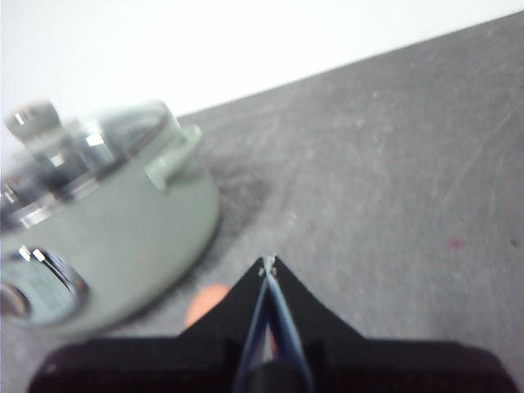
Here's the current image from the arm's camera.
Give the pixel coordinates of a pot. (107, 237)
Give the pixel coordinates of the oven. I'd need a view that shows the oven, and this one doesn't.
